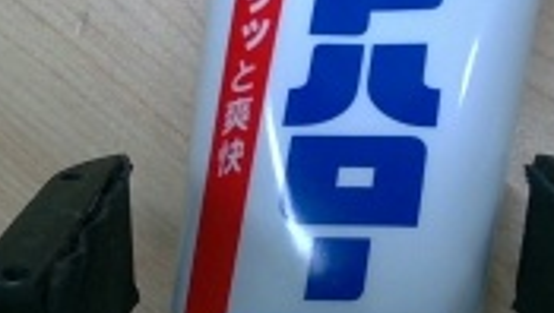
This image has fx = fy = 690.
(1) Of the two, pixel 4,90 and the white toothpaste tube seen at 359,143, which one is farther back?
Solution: Pixel 4,90
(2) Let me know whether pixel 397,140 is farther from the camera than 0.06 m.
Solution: Yes
